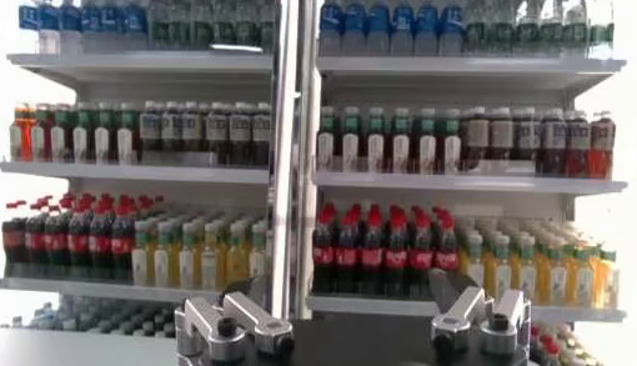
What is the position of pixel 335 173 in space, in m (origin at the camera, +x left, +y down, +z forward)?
(-0.049, -0.028, 1.165)

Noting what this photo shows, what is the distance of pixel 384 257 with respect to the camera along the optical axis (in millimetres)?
1170

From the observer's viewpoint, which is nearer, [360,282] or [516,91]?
[360,282]

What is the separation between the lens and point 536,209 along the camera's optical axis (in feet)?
4.676

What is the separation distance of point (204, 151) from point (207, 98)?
1.121 ft

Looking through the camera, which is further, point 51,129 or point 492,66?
point 51,129

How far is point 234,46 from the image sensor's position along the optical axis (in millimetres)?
1296

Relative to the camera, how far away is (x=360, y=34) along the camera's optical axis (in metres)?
1.251

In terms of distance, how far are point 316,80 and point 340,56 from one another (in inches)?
4.19

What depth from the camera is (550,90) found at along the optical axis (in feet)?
4.627

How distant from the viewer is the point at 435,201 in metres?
1.460

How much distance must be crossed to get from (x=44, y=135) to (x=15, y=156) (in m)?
0.119

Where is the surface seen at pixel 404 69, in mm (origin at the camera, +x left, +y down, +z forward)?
(-243, -321, 1167)

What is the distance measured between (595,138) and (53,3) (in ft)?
5.497

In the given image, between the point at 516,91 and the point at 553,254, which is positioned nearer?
the point at 553,254

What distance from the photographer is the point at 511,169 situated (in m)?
1.135

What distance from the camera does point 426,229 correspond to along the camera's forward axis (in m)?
1.141

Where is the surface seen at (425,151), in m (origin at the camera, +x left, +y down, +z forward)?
(-0.305, -0.089, 1.168)

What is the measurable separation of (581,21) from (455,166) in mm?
539

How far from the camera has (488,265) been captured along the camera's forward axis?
1107mm

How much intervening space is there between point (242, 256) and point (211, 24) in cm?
71.3
